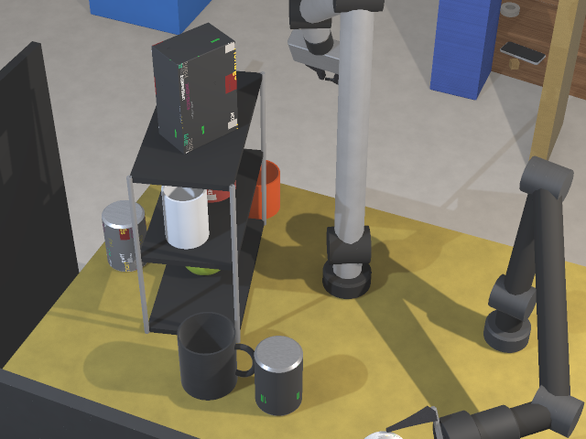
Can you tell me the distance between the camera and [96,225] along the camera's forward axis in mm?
3078

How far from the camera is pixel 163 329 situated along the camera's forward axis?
185.5 centimetres

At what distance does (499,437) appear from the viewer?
1.552 meters

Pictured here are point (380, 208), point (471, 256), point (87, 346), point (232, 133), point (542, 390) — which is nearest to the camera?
point (542, 390)

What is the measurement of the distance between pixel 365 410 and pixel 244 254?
0.395 meters

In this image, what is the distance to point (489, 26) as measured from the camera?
339.2 centimetres

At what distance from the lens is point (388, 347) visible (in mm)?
1842

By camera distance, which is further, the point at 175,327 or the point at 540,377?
the point at 175,327

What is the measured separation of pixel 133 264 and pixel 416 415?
2.088 ft

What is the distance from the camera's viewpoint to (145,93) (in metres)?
3.546

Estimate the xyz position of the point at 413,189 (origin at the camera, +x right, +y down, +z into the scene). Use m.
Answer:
(0.344, -0.085, 3.203)

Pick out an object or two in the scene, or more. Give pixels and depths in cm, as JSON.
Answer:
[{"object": "mug", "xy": [211, 368], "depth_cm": 170.7}]

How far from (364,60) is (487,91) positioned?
197.9 cm

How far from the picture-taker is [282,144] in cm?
335.7

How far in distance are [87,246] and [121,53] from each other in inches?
37.00

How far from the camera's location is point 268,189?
2.035 m

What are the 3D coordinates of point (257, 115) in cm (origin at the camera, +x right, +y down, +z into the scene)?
(-10.9, -32.1, 346.3)

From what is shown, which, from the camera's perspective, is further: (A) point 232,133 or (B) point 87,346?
(B) point 87,346
